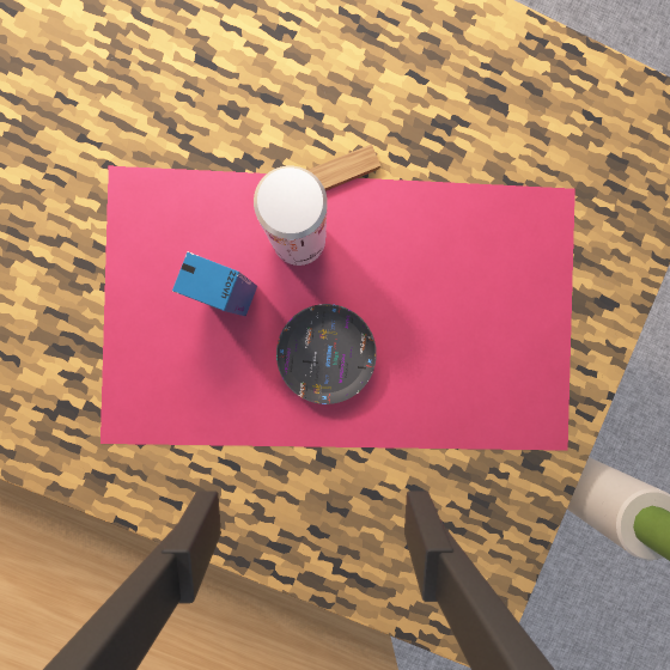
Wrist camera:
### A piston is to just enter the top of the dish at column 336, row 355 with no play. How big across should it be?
5 inches

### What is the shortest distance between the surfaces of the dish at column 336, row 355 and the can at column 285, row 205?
2 inches

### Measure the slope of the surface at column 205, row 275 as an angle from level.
0 deg

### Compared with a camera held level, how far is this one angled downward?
88 deg

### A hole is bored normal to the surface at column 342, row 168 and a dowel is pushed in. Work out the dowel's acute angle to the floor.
90 deg

